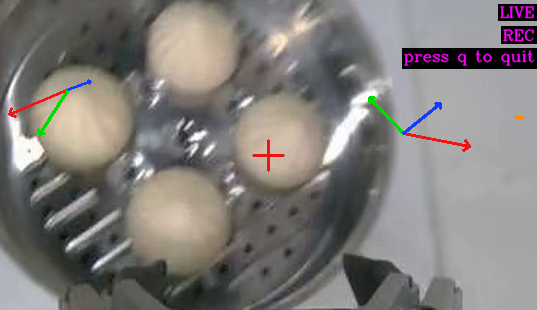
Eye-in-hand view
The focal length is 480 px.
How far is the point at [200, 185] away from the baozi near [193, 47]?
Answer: Just about 0.110 m.
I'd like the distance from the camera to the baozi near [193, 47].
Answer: It's about 0.367 m away.
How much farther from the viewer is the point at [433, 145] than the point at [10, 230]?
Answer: The point at [433, 145] sits 0.318 m further back.
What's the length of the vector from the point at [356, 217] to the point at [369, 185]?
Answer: It comes to 0.025 m.
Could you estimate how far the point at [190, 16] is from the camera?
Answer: I'd say 0.367 m.
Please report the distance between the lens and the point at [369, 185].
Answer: The depth is 0.343 m.
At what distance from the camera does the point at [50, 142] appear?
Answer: It's roughly 0.329 m from the lens.
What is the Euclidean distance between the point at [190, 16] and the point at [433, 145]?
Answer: I'd say 0.372 m.
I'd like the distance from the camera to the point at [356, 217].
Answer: 0.338 m.
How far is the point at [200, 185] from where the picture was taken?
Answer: About 0.326 m.
